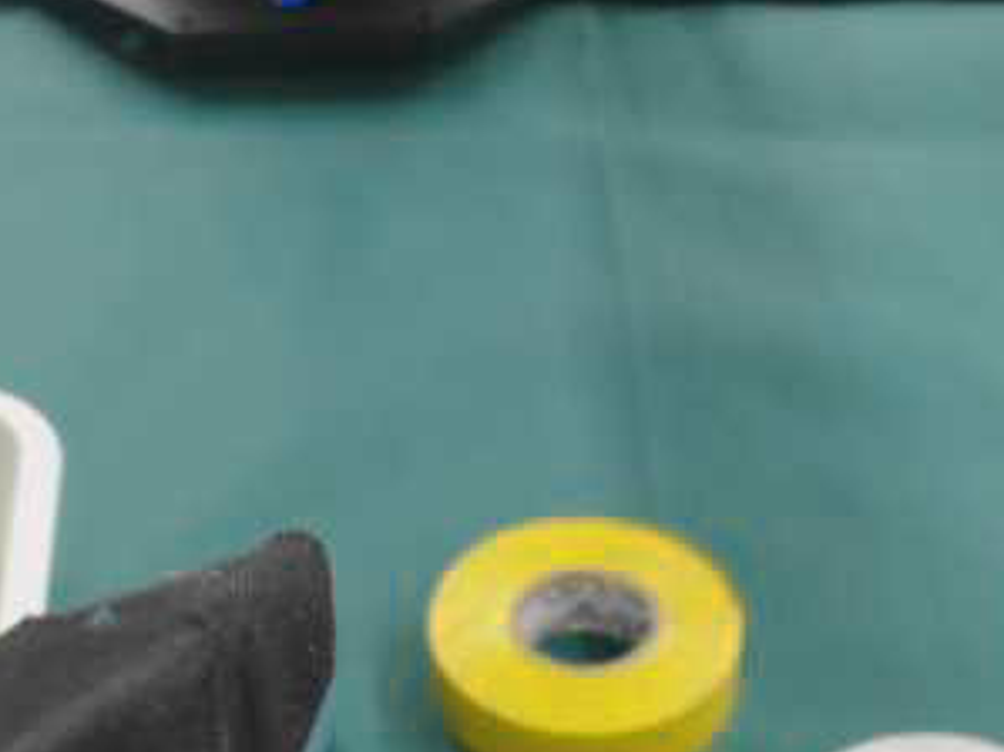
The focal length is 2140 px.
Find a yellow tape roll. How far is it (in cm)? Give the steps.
Position in the image: (582, 632)
Endpoints: (431, 656), (740, 656)
Apparent span = 740 − 431 = 309 px
Real span ≈ 7.2 cm
Depth = focal length × real span / apparent span = 2140 × 7.2 / 309 = 49.9 cm
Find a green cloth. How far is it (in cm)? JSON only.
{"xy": [888, 297], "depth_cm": 65.2}
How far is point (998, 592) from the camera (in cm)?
55.2
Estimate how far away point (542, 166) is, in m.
0.696
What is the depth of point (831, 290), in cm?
65.2
